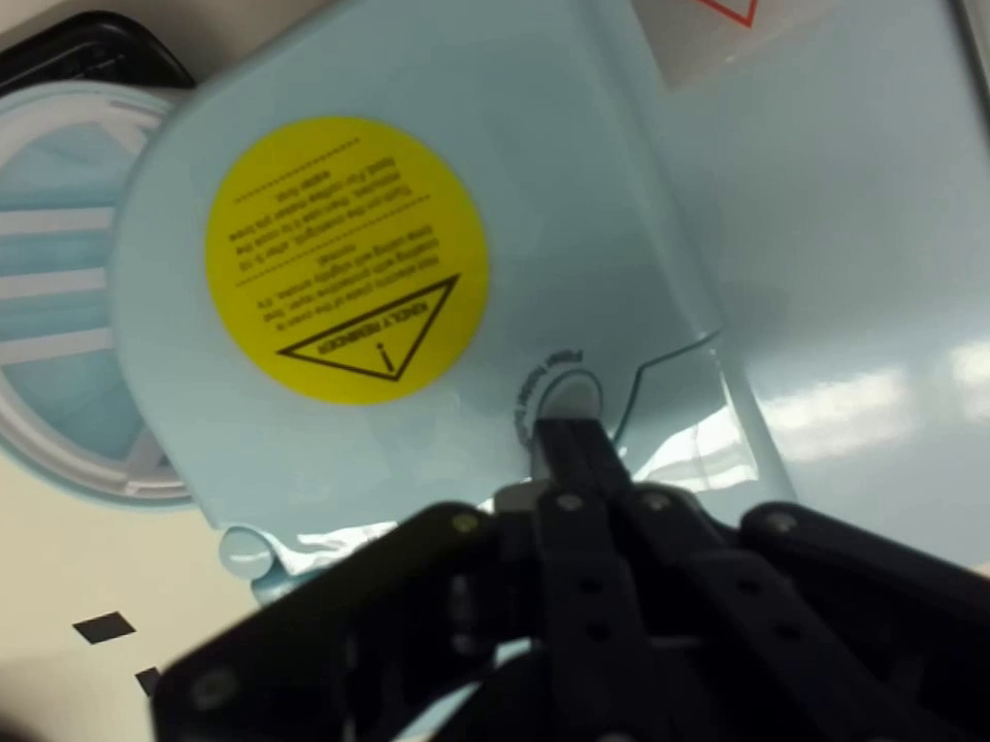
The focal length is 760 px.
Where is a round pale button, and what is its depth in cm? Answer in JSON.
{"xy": [571, 393], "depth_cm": 17.2}
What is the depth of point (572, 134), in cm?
15.4
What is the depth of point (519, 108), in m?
0.15
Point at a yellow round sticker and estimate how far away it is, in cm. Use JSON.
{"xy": [348, 259], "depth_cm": 16.9}
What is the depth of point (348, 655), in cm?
9.5
